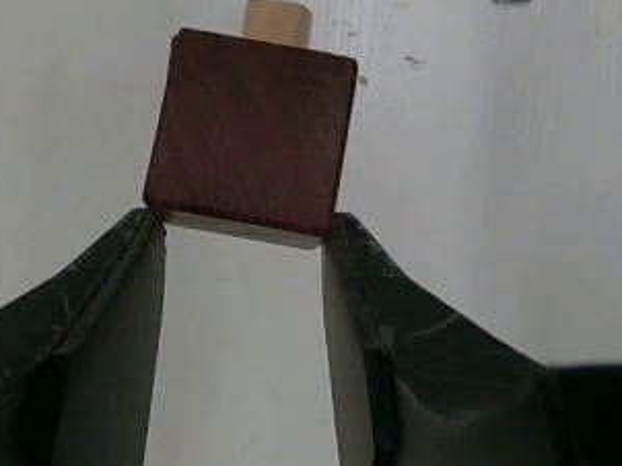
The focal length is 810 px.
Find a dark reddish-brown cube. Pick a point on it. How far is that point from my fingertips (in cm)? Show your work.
Where the fingertips would meet: at (239, 229), depth ~ 14.9 cm
Dark reddish-brown cube: at (254, 114), depth ~ 12.7 cm
Ahead = object depth - fingertip depth = 12.7 - 14.9 = -2.2 cm
Right of the fingertips ~ 0.3 cm
Down from the fingertips ~ -2.0 cm
Straight-line distance = sqrt(ahead**2 + right**2 + down**2) = sqrt((-2.2)**2 + 0.3**2 + (-2.0)**2) = 3.0 cm
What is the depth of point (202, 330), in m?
0.44
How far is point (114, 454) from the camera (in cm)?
10.7
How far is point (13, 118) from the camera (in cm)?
47.6
